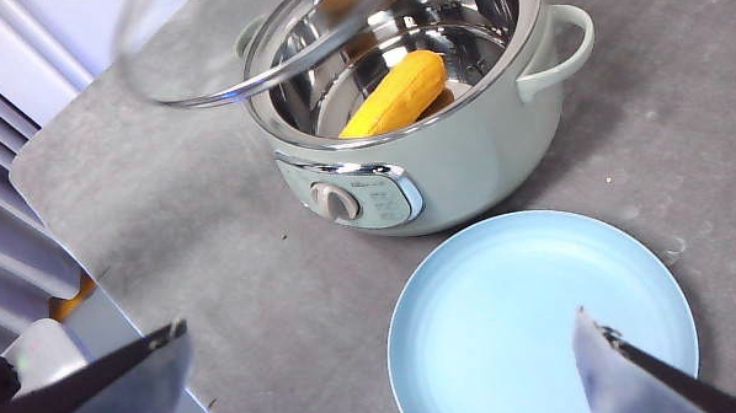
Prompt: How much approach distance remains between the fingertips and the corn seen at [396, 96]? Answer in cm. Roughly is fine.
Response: 34 centimetres

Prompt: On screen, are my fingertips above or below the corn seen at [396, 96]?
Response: below

